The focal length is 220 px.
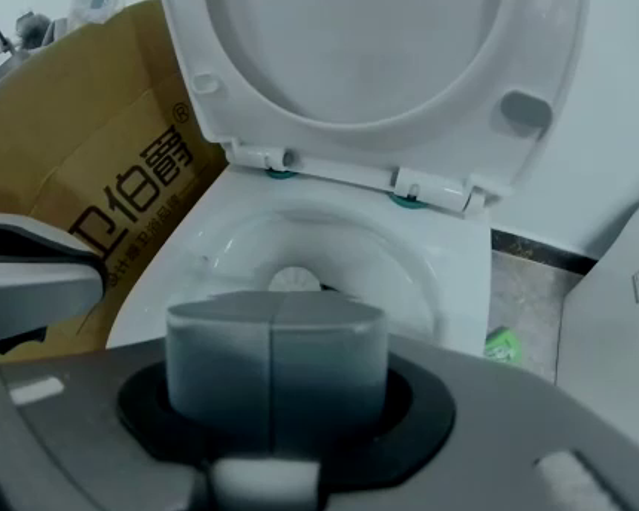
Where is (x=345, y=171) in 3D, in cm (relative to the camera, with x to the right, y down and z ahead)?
(3.1, -9.5, 24.4)

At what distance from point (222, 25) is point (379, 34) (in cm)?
14.8

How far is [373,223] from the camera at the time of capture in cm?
24.9

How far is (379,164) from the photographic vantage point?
0.22 metres

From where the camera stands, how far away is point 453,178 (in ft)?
0.62

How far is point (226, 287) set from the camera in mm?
323

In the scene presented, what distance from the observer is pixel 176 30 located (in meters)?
0.13

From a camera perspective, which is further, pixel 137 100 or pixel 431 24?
pixel 137 100

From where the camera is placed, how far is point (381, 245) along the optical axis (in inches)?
11.03

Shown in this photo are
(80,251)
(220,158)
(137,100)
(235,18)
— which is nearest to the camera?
(80,251)

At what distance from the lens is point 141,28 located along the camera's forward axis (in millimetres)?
145

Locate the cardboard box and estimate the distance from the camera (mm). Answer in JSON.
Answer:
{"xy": [92, 168], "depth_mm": 191}

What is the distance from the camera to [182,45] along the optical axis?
0.478ft

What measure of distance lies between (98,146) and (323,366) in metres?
0.35

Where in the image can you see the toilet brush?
[292, 281]

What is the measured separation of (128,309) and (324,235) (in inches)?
10.77

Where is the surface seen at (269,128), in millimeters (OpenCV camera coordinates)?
(-54, -141, 219)

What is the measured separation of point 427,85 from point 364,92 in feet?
0.17

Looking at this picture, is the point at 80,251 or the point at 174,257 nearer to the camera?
the point at 80,251

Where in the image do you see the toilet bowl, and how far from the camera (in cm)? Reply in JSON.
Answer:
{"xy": [403, 272], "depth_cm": 27.6}
